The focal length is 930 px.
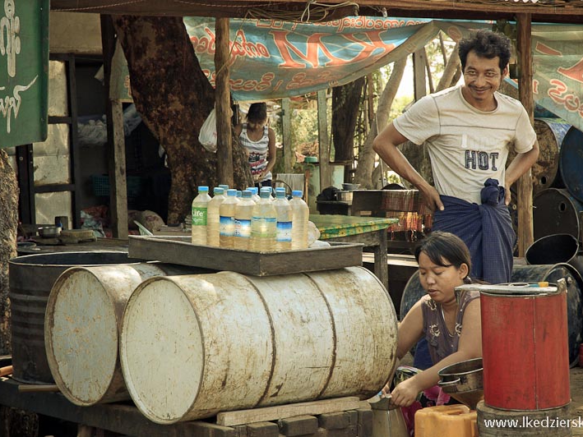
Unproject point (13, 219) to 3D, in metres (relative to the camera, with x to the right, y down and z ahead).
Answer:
(-1.66, 0.01, 5.56)

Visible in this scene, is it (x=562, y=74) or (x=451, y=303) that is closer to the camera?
(x=451, y=303)

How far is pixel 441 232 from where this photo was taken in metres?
4.59

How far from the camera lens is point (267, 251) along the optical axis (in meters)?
3.89

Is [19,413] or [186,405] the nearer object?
[186,405]

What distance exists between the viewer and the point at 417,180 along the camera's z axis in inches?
210

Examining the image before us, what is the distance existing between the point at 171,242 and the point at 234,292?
0.64m

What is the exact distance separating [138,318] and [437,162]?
2217 millimetres

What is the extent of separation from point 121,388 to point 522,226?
15.4 feet

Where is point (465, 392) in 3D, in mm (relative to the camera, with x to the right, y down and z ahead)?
(739, 738, 3933)

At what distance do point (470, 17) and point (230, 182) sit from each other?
107 inches

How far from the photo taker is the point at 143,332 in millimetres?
3927

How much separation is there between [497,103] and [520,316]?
2.11 meters

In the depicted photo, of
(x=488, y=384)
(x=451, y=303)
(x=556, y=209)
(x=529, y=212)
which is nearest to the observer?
(x=488, y=384)

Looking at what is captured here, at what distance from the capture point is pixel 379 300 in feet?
13.6

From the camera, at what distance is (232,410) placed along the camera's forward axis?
12.4ft

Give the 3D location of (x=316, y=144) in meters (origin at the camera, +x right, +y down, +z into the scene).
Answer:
(0.59, -1.71, 21.39)

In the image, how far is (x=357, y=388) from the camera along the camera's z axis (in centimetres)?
411

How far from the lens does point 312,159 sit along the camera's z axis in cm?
1650

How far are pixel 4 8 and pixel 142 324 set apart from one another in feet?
6.75

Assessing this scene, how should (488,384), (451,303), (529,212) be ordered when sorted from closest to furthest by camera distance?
1. (488,384)
2. (451,303)
3. (529,212)

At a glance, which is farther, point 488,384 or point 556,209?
point 556,209

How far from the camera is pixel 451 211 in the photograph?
5.32 meters
